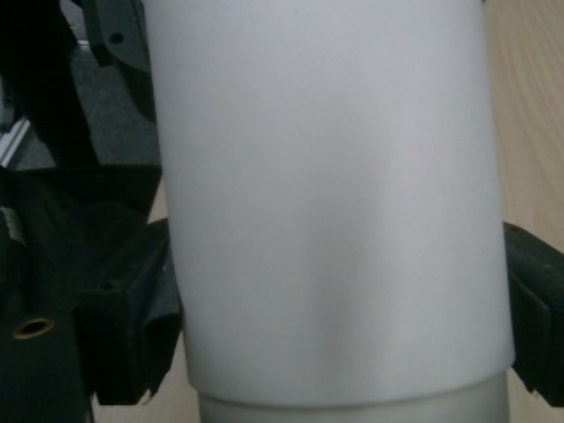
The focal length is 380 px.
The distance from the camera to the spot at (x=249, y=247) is 6.3cm.
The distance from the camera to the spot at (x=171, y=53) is 7.0cm.
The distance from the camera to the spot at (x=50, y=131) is 46.3cm.
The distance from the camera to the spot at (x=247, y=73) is 6.3cm.
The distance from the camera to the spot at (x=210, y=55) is 6.6cm.
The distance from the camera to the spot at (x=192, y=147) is 6.8cm.
